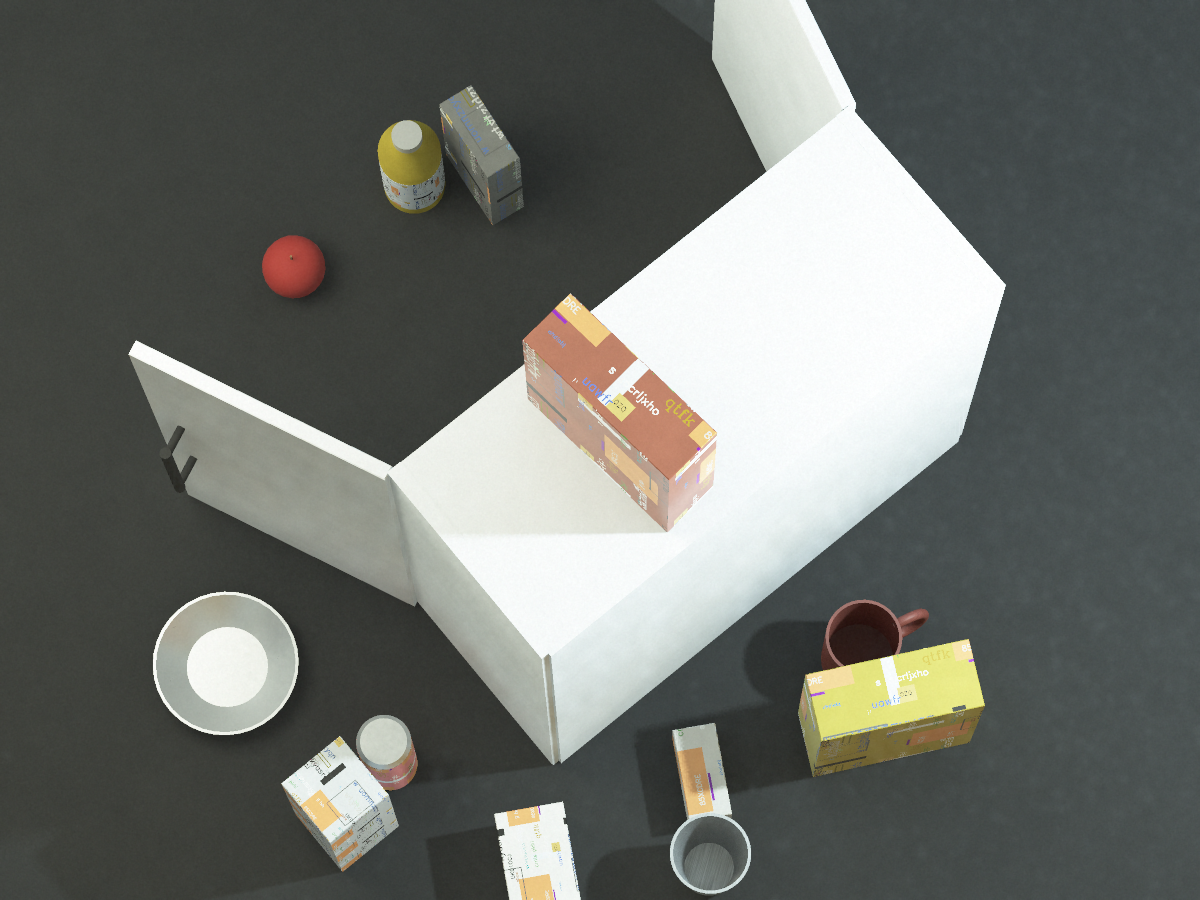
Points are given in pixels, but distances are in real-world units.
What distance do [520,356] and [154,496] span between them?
1.284 ft

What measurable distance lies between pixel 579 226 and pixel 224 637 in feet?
1.801

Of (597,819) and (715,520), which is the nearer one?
(715,520)

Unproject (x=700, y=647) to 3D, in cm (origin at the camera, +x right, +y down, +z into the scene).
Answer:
(9.9, 19.4, 457.3)

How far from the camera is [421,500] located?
4.046m

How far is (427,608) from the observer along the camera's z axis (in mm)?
4564

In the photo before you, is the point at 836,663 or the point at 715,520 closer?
the point at 715,520

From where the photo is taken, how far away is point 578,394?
3.858m

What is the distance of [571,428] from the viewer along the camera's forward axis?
400.9 centimetres

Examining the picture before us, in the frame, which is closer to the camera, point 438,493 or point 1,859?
point 438,493

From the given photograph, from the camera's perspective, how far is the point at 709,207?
4.693m

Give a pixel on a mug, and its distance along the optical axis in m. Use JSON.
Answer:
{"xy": [866, 633], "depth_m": 4.588}

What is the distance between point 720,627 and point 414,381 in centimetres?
40.1

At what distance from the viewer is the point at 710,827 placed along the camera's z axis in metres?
4.489

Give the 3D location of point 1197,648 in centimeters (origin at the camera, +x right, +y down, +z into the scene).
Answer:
(59.0, 19.6, 458.6)

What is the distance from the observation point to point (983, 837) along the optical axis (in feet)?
14.909

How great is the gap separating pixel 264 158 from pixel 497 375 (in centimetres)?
32.9

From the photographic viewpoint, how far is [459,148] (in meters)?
4.590
